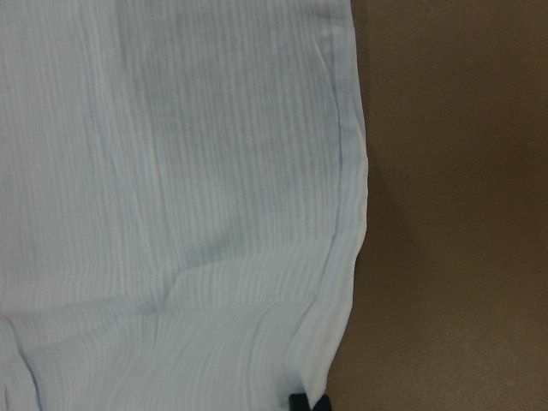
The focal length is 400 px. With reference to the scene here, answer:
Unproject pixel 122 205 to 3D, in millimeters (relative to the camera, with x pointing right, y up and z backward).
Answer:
(-101, -1, -263)

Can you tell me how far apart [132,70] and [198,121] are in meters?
0.054

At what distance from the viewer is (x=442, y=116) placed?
0.734 ft

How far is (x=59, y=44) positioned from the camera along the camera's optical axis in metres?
0.261

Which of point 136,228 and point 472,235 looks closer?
point 472,235

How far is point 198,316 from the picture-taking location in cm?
25.4

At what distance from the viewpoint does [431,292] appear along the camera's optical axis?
0.766ft

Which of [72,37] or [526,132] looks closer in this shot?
[526,132]

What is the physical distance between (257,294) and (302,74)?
0.136 meters

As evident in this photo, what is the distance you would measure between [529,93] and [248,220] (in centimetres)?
17.4

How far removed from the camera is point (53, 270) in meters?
0.277

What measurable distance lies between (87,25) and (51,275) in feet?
0.560

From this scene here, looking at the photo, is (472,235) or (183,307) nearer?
(472,235)

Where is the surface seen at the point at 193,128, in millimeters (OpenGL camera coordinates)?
(-51, 48, -250)

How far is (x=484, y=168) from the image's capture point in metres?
0.222

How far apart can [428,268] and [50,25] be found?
286 mm

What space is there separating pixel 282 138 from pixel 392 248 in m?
0.093

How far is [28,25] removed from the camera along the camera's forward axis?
263mm

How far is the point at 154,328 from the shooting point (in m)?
0.263

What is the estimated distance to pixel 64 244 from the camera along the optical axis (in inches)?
10.77

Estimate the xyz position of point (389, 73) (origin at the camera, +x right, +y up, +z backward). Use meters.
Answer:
(0.065, 0.075, -0.227)
